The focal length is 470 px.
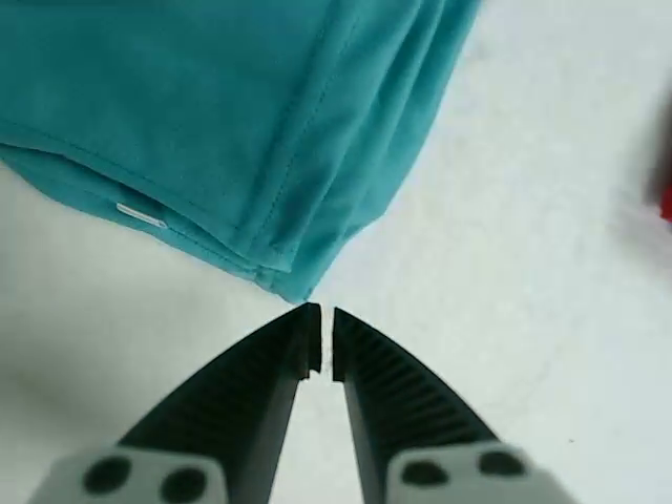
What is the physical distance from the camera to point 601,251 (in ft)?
0.581

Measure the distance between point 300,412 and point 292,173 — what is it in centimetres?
9.7

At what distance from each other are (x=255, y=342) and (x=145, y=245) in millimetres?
81

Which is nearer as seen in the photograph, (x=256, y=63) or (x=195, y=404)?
(x=195, y=404)

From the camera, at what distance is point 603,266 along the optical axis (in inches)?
7.03

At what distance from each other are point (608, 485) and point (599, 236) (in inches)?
4.42

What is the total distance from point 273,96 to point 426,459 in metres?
0.122

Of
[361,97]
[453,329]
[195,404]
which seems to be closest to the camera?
[195,404]

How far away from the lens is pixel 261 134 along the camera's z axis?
6.26 inches

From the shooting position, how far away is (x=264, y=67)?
0.154 meters

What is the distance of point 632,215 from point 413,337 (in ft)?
0.302

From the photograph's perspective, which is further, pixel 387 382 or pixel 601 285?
pixel 601 285

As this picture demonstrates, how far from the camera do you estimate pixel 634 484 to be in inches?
8.07

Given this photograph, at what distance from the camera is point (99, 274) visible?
6.91 inches

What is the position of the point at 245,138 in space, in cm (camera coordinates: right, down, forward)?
(-3.4, -3.8, 15.9)

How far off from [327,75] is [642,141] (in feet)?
0.368

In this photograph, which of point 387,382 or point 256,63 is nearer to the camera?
point 387,382

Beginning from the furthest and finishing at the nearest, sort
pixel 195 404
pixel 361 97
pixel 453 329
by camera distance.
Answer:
1. pixel 453 329
2. pixel 361 97
3. pixel 195 404

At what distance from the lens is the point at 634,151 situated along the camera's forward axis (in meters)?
0.168

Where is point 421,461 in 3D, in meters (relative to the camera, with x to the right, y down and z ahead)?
(0.012, 0.033, 0.075)

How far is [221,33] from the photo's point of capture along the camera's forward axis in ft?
0.495

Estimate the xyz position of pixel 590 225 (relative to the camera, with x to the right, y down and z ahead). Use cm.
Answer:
(8.9, -1.0, 17.4)

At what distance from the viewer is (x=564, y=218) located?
174 millimetres
